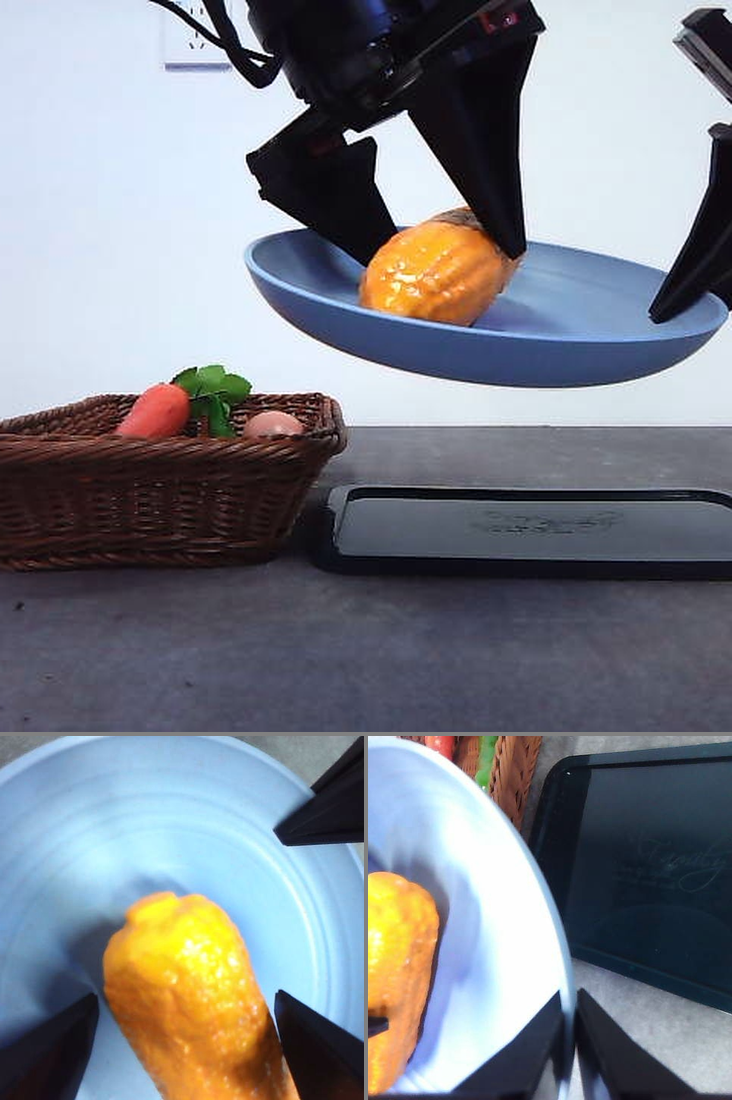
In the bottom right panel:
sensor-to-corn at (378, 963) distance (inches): 6
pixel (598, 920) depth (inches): 10
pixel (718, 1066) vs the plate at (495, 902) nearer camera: plate at (495, 902)
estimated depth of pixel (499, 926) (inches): 6
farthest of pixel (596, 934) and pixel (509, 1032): pixel (596, 934)
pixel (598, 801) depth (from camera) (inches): 11
